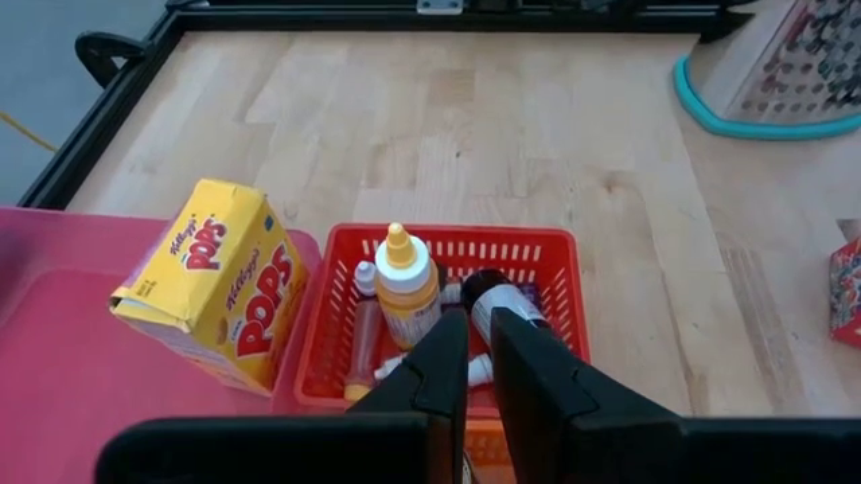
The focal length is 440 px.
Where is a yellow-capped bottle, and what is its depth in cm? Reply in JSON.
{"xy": [408, 276], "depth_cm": 20.9}
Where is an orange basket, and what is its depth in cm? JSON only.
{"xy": [530, 253], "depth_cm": 28.1}
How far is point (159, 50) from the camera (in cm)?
46.9
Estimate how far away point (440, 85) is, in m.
0.436
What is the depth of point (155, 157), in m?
0.398
